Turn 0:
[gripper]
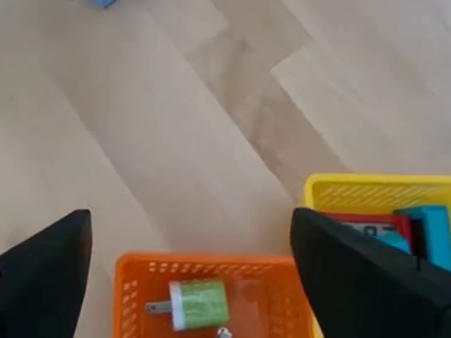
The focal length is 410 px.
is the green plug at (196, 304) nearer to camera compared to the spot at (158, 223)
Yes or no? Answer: yes
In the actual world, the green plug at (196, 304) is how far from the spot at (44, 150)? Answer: about 15.3 centimeters
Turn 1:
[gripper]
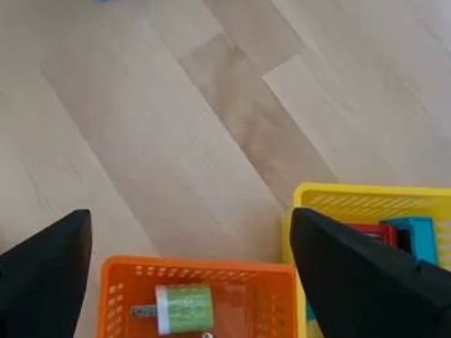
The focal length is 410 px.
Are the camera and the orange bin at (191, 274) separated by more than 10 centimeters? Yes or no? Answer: yes
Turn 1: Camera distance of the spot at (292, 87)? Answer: about 33.0 centimeters
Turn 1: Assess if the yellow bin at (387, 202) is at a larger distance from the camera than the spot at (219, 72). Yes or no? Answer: no
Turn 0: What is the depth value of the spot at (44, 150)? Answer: about 28.6 centimeters
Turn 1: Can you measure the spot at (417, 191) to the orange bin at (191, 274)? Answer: about 14.5 centimeters
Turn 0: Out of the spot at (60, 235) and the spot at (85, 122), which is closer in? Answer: the spot at (60, 235)
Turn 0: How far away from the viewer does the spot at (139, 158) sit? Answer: about 29.7 centimeters
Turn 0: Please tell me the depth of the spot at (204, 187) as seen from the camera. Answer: about 30.1 centimeters
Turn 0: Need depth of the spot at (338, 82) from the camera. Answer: about 33.4 centimeters
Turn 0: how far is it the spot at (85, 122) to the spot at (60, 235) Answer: about 22.9 centimeters
